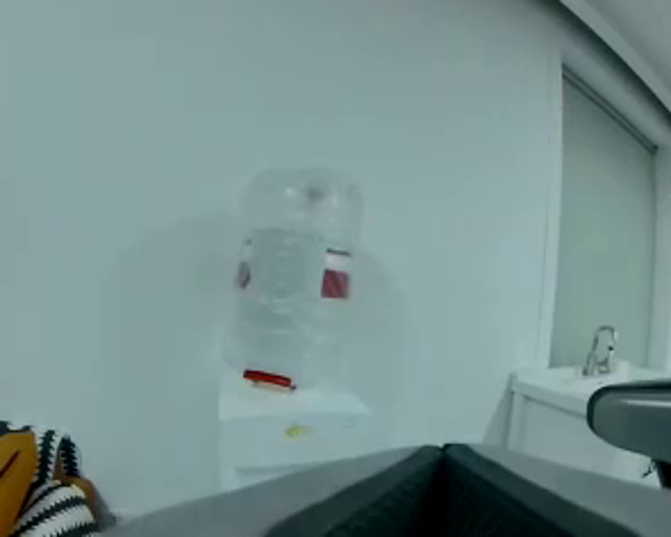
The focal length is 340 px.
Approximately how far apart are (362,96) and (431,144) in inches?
11.59

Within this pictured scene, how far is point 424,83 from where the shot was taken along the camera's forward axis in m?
1.190

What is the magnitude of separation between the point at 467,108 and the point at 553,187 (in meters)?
0.579

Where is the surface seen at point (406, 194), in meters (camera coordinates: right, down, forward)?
(0.231, -0.254, 1.149)

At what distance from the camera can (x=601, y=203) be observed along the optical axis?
1731 mm

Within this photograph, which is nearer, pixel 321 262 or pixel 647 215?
pixel 321 262

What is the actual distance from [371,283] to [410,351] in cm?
27.0

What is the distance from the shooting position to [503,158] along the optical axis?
1287 millimetres

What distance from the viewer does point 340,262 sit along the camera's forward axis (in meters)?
0.760

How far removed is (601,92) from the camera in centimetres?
170.3

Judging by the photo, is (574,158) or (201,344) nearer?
(201,344)

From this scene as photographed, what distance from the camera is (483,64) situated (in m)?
1.278

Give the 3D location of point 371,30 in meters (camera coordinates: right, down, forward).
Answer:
(0.086, -0.867, 1.138)

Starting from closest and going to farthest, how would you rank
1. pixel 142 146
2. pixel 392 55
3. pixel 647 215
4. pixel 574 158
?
pixel 142 146 < pixel 392 55 < pixel 574 158 < pixel 647 215

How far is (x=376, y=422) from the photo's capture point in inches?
42.26

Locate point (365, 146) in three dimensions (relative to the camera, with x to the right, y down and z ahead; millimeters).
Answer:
(85, -400, 1116)

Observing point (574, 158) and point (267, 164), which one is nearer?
point (267, 164)

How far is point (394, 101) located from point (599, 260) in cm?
160.5

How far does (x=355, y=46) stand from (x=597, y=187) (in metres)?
1.693

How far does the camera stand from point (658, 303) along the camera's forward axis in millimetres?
1895

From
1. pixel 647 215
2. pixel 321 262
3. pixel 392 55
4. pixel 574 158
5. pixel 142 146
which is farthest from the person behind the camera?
pixel 647 215

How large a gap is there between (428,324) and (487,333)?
28.1 centimetres

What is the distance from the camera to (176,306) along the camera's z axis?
0.944 m
